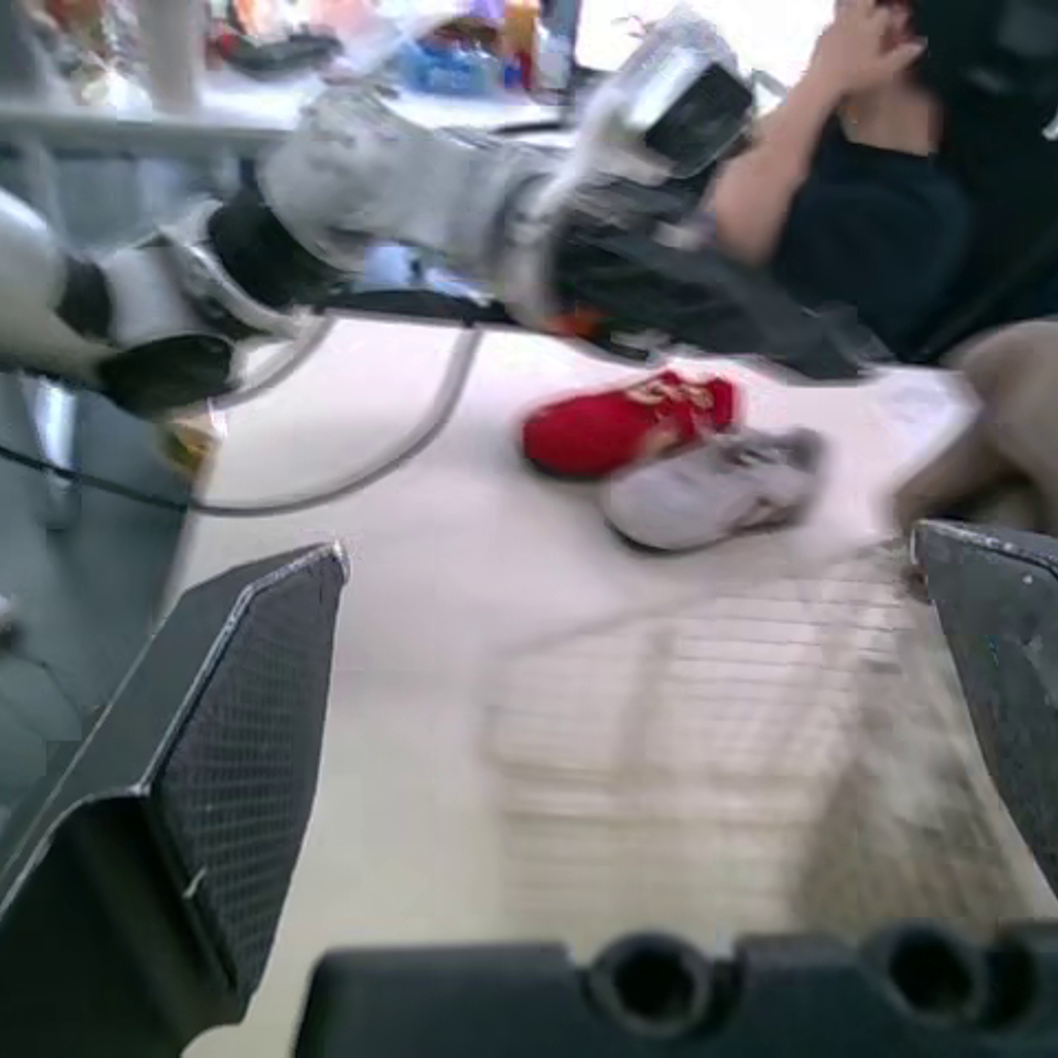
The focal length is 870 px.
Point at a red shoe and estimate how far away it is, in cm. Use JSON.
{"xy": [591, 435], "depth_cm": 61.0}
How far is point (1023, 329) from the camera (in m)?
0.234
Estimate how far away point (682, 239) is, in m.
0.303
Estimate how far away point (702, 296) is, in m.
0.297
